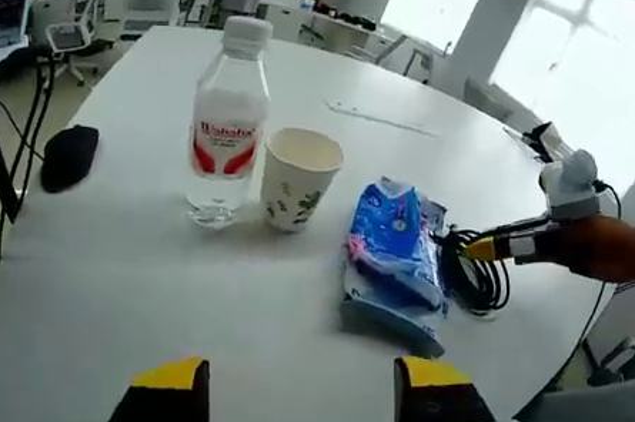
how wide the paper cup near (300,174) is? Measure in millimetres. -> 57
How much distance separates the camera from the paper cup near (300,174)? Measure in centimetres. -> 23.3
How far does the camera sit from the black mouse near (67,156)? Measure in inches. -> 9.3
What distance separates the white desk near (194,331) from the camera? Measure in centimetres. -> 19.9
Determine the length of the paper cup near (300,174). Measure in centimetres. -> 9.6
